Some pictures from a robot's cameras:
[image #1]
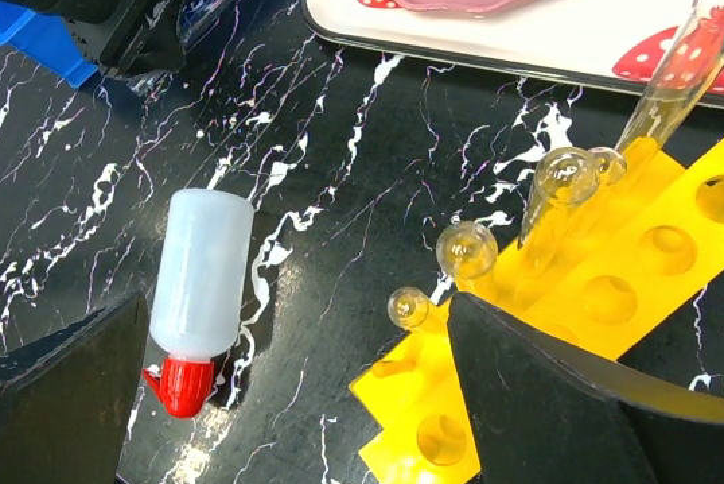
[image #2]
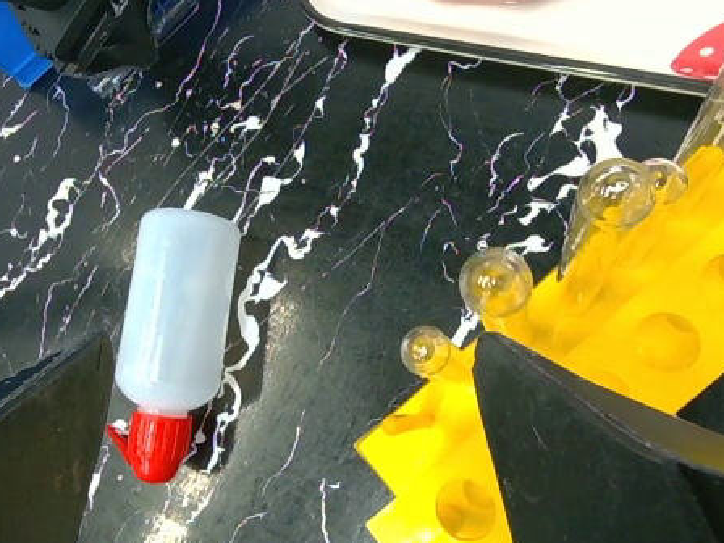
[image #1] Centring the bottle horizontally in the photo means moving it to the right.
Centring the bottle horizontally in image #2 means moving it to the right.
